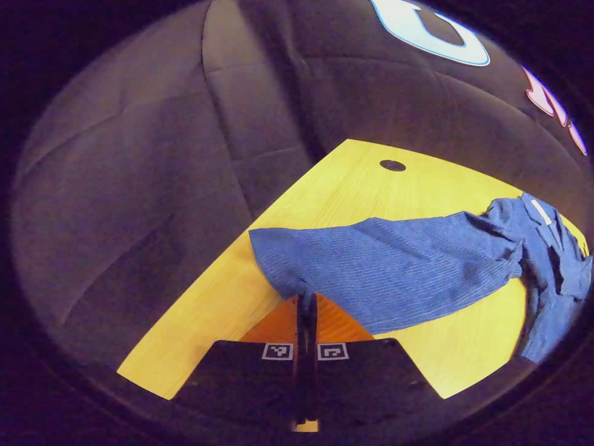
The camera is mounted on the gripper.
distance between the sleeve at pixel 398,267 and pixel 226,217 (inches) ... 21
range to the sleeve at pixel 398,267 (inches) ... 7
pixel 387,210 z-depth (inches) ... 10
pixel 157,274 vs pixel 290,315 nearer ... pixel 290,315
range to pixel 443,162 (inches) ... 15
